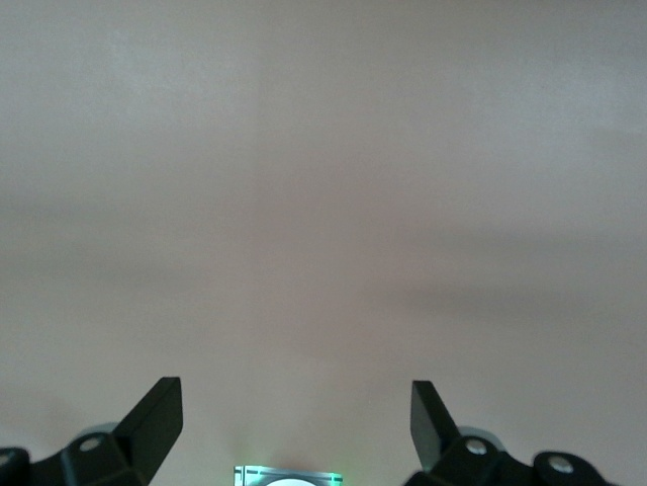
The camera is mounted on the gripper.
What depth would a depth sensor at the camera report for the spot at (548, 410)?
=> 25.6 inches
How far away from the viewer does the spot at (571, 51) sit?
=> 20.1 inches
Let me know the depth of the spot at (161, 405).
=> 5.1 inches
What depth would a depth sensor at the camera report for the spot at (303, 281)?
=> 23.8 inches
